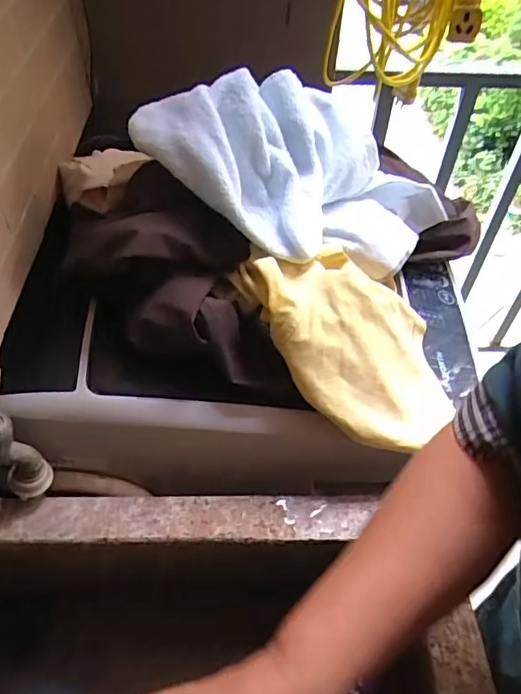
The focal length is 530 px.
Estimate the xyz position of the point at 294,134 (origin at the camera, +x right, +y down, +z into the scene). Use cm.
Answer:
(3.3, -20.7, 51.2)

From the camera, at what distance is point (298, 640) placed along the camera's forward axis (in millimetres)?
291

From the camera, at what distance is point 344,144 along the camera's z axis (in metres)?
0.554

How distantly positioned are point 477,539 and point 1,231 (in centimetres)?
45.0

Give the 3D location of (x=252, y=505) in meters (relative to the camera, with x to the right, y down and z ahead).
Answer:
(-0.007, 0.147, 0.501)

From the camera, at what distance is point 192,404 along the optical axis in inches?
19.33

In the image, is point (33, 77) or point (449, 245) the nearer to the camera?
point (33, 77)

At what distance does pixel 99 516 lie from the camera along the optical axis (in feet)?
1.614

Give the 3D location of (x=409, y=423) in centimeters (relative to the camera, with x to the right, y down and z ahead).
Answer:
(13.9, 7.1, 50.3)

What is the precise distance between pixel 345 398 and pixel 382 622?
0.701ft

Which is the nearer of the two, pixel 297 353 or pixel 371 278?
pixel 297 353

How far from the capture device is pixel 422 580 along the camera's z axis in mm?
312

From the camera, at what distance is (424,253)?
2.145ft

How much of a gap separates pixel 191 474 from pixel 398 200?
0.382 meters

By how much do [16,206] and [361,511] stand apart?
17.02 inches

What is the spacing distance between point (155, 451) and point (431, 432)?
0.861 ft

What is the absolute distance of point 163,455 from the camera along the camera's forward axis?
51.5cm

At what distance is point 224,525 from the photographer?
1.607 ft

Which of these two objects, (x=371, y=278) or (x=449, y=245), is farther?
(x=449, y=245)

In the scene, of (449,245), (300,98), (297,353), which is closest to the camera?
(297,353)

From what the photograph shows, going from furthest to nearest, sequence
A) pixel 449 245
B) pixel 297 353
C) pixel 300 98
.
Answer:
pixel 449 245, pixel 300 98, pixel 297 353

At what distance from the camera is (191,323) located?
1.508 ft

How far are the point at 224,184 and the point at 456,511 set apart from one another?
0.320 metres
